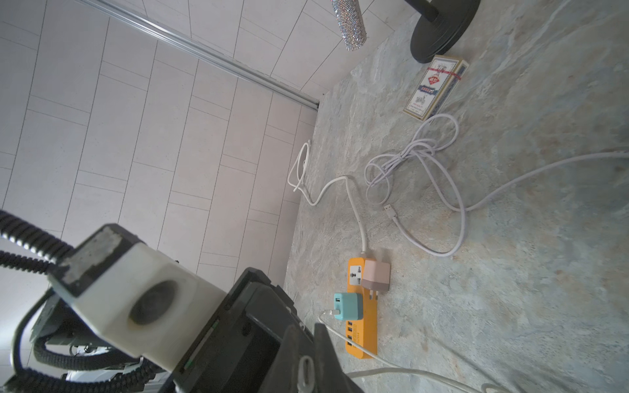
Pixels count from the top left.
From this photo, how wide is the charging plug located at column 348, row 302?
5.0cm
Let me know the depth of the charging plug located at column 348, row 302.
37.7cm
